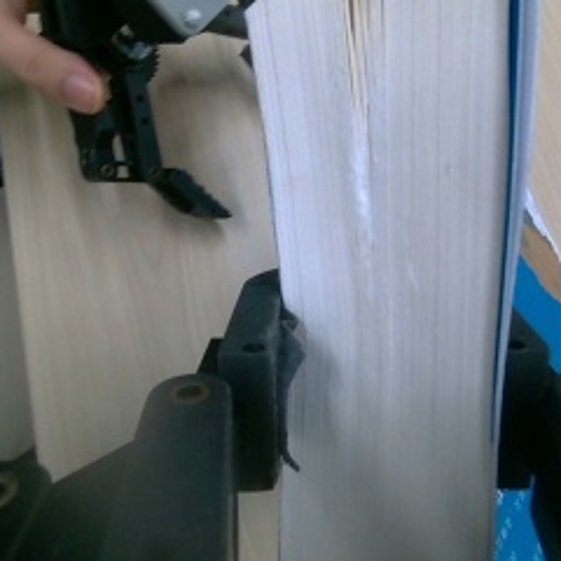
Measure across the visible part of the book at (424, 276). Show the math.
Physical size ≈ 3.8 cm
Endpoints: (283, 285), (512, 271)
Size in the image = √((512 − 283)² + (285 − 271)²) = 229 px
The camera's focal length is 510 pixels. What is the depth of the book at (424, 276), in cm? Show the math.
Depth = focal length × physical size / size in the image = 510 × 3.8 / 229 = 8.5 cm
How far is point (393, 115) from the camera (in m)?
0.08
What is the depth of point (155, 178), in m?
0.24
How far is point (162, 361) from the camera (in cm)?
26.1
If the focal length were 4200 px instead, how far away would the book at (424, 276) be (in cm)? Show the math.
Depth = focal length × physical size / size in the image = 4200 × 3.8 / 229 = 69.7 cm
